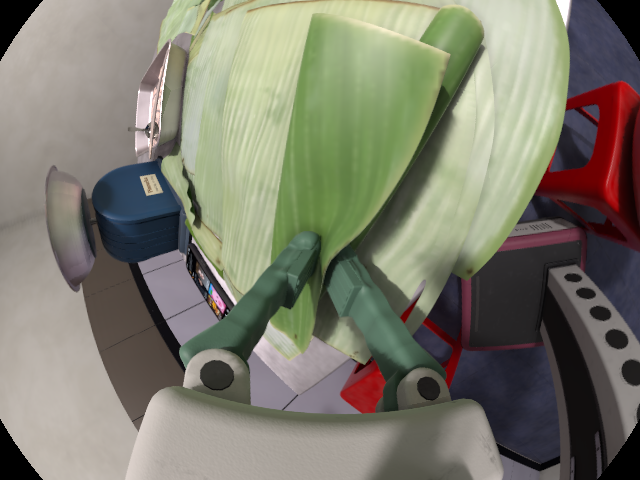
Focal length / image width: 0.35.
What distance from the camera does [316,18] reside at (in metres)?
0.071

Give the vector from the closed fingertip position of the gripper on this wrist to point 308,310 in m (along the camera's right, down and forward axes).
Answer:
(-0.008, 0.041, 0.013)

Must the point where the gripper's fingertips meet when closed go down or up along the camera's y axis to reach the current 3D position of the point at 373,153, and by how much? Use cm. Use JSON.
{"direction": "up", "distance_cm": 4.7}

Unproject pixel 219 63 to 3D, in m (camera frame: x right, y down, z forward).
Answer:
(-0.117, -0.206, 0.180)

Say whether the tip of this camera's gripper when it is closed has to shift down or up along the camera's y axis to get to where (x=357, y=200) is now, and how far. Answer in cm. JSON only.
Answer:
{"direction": "up", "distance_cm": 2.8}

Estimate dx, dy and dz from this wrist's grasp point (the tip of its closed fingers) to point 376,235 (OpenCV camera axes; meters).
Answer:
(0.037, -0.011, 0.005)

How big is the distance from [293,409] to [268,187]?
0.982m

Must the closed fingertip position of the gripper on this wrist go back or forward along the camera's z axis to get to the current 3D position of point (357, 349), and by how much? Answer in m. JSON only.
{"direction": "forward", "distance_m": 0.041}

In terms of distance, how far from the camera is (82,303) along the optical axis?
62.9 cm

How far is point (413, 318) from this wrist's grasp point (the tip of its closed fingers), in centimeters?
8.4

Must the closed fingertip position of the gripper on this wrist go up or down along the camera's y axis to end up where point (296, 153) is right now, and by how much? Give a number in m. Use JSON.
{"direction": "up", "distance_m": 0.053}

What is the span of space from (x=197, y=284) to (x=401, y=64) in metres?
0.392

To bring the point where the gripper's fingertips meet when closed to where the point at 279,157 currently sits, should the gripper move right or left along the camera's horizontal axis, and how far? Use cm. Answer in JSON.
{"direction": "left", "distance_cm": 3.2}

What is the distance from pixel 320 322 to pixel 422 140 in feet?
0.549

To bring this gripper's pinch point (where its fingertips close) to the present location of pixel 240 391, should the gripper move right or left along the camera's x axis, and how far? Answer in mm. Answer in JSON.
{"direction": "left", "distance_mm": 20}

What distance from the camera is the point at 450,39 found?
0.202 ft

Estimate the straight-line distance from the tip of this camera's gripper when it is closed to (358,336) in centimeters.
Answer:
8.8

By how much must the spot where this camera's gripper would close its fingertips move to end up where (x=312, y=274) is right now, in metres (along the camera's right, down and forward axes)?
(-0.004, 0.012, -0.005)

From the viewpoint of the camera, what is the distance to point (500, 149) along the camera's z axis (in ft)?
0.270

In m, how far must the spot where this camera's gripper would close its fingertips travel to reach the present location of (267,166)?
0.089
